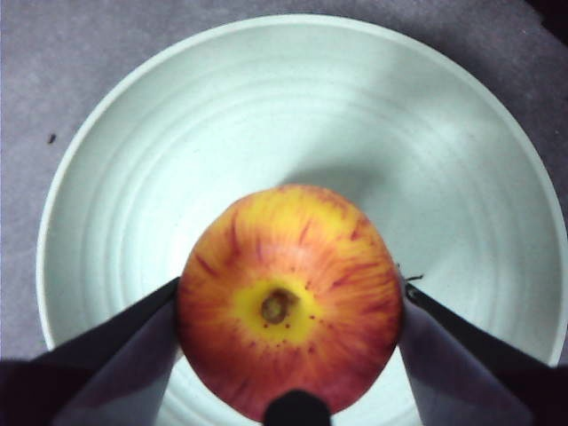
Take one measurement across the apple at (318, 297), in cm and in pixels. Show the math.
Actual size ≈ 6.1 cm
Opposite edges: (177, 312), (399, 289)
Size in pixels = sqrt((399 - 177)^2 + (312 - 289)^2) = 223 px
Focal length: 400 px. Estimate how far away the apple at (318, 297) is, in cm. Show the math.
Depth = focal length * actual size / size in pixels = 400 * 6.1 / 223 = 10.9 cm
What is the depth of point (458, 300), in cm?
16.2
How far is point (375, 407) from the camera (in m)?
0.169
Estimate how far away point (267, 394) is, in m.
0.100
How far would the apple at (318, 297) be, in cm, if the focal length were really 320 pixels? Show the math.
Depth = focal length * actual size / size in pixels = 320 * 6.1 / 223 = 8.8 cm
